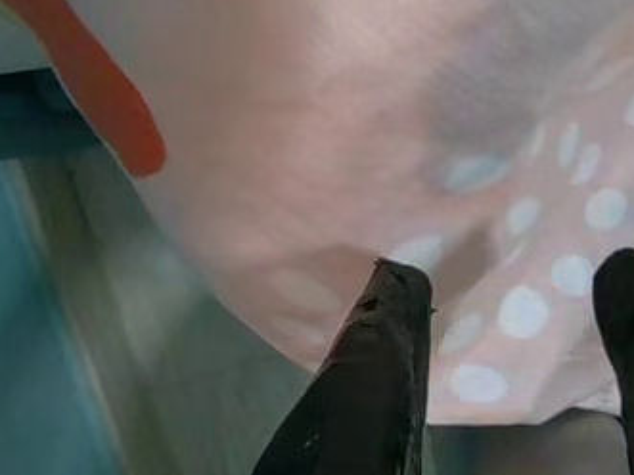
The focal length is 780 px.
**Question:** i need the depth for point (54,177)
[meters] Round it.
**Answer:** About 0.68 m.

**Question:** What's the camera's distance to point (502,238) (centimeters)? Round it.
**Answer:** About 17 cm.

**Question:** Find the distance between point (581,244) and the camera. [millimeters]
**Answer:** About 216 mm.

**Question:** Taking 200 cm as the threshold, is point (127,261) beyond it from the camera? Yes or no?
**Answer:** No.

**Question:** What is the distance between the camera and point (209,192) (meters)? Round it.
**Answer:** About 0.14 m.

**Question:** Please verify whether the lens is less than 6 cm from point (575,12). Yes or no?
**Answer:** No.

